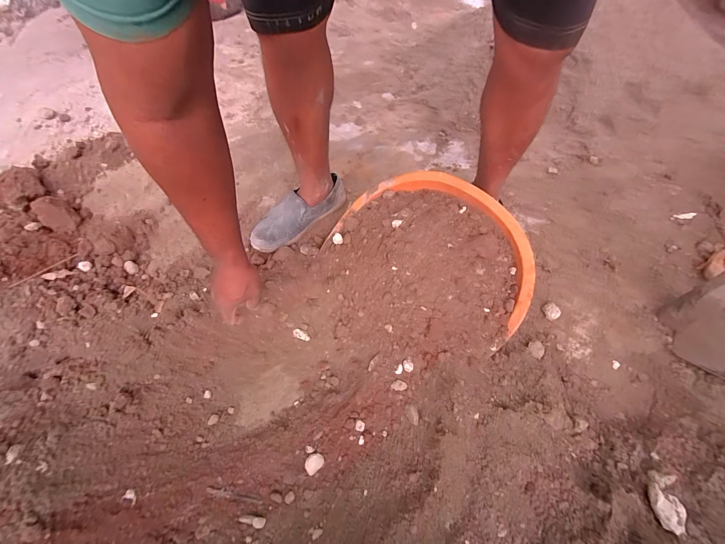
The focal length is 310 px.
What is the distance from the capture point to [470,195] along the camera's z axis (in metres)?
0.679

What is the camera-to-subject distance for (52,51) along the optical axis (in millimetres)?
1081

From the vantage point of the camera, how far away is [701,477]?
1.635 feet

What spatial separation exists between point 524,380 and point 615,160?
817mm

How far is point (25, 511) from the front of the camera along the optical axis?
399mm

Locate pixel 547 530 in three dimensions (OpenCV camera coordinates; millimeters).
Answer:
(261, 364, 431)

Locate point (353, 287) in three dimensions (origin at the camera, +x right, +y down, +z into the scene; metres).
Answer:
(-0.019, 0.031, 0.620)

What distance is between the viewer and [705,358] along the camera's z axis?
26.15 inches

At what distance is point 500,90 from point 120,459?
0.872 metres

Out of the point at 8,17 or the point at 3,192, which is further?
the point at 8,17

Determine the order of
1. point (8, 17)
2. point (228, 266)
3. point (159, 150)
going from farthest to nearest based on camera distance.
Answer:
point (8, 17), point (228, 266), point (159, 150)

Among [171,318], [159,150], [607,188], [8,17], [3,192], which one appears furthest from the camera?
[8,17]

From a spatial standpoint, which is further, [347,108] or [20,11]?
[20,11]

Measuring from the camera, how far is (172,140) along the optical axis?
0.969 ft

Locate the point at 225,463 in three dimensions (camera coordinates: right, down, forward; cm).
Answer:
(-23.4, 32.7, 52.2)

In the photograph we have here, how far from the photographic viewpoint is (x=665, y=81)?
99.4 centimetres

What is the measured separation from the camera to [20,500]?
0.403 m

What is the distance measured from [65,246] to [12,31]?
3.755ft

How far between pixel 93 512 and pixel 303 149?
26.69 inches

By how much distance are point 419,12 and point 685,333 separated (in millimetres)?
1497

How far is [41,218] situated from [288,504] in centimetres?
80.1

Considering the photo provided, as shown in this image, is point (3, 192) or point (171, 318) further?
point (3, 192)

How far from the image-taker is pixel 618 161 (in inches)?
37.39
